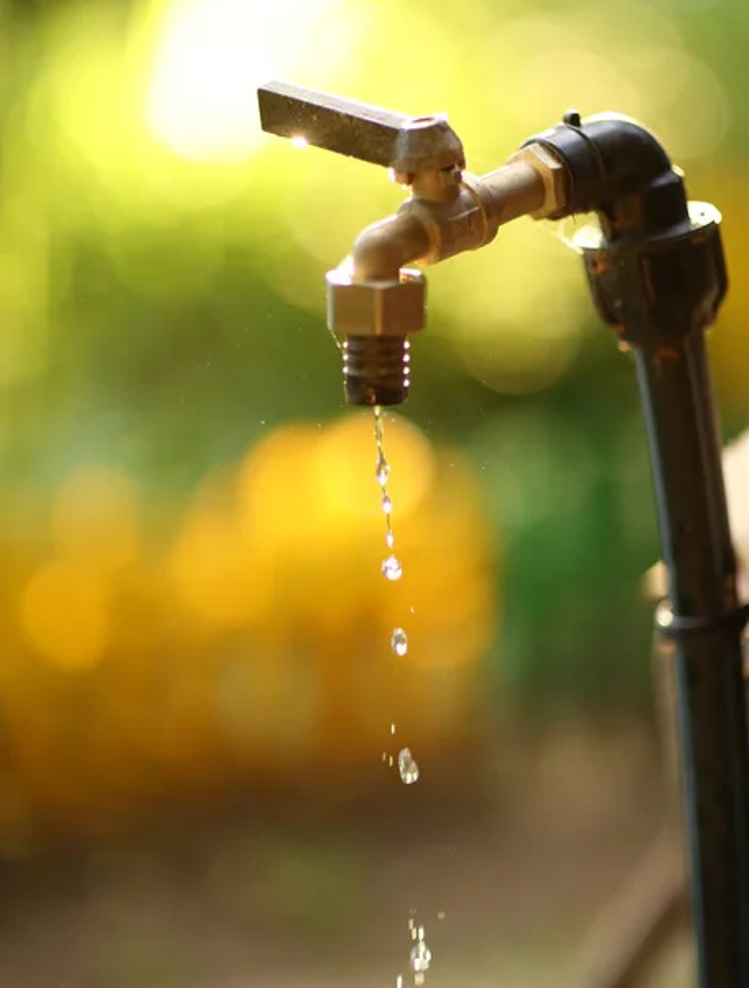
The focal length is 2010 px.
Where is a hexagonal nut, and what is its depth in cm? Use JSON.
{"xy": [376, 305], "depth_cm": 58.0}
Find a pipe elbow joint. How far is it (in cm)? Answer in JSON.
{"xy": [618, 175], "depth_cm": 63.8}
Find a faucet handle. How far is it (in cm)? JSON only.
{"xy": [330, 122], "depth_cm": 59.5}
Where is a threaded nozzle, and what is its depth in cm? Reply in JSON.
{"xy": [376, 369], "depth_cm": 58.8}
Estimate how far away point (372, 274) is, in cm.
58.5
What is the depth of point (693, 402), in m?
0.66
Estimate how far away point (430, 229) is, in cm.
59.9
